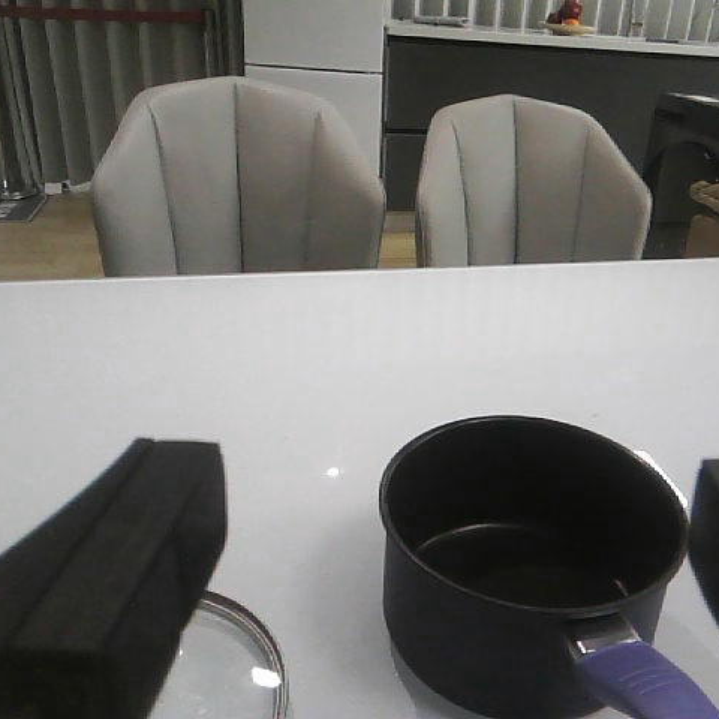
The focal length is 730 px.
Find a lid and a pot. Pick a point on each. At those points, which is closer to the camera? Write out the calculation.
Lid: at (226, 674), depth ~ 39.1 cm
Pot: at (535, 547), depth ~ 48.7 cm
Compare the depths: 39.1 < 48.7
Closer to the camera: lid
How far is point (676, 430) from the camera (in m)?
0.651
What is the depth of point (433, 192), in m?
1.327
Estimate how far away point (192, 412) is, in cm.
61.9
